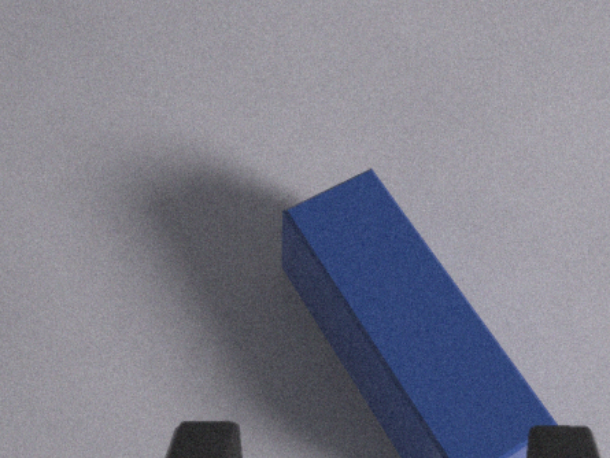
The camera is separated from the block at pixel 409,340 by 231 mm.
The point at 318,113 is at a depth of 316 mm.
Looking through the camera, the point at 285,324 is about 274 mm away.
